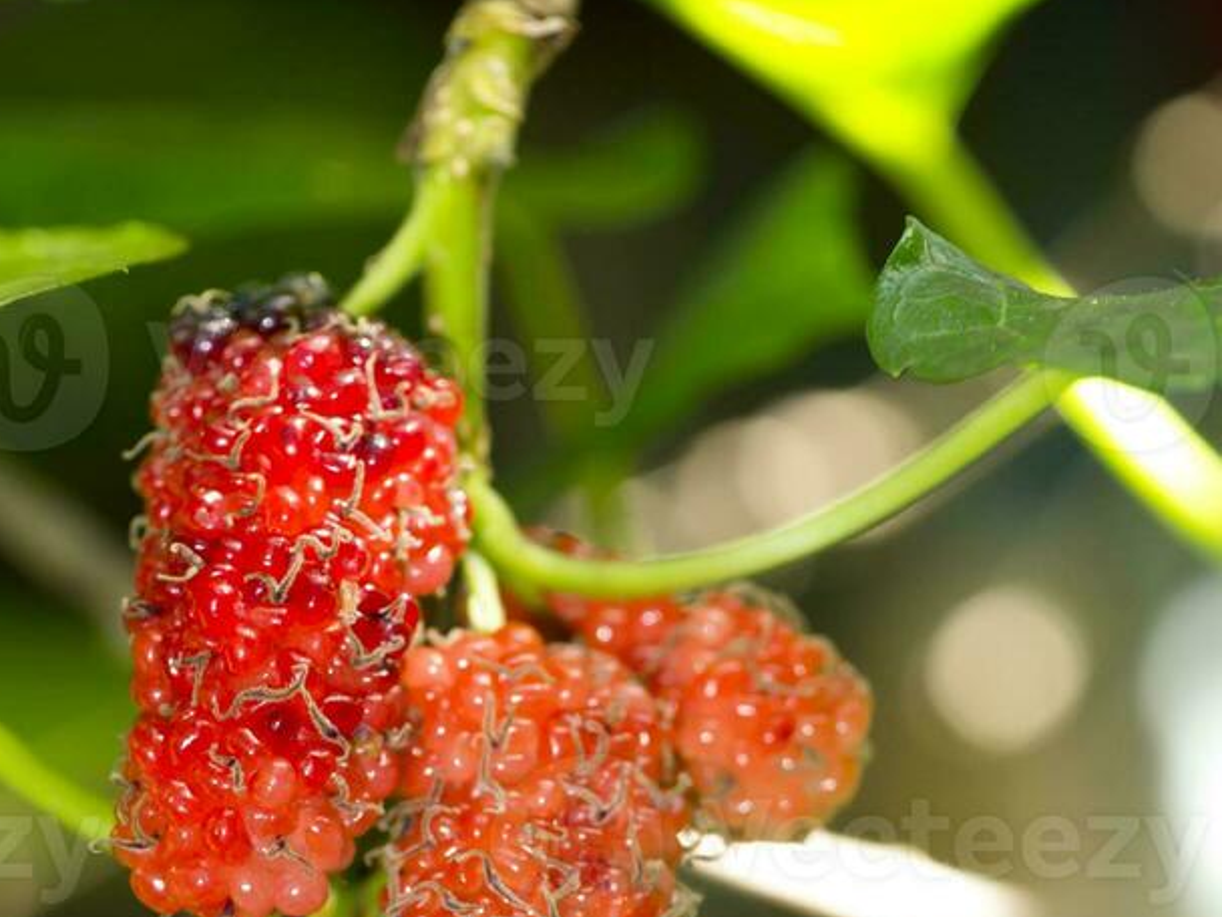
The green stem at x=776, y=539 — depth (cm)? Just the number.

12

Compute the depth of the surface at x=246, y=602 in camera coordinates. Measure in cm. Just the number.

11

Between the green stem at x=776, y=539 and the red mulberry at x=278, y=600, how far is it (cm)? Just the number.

2

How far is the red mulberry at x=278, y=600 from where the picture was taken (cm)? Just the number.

11

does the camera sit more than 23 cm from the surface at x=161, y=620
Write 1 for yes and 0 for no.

0

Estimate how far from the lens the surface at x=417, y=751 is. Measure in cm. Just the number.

11

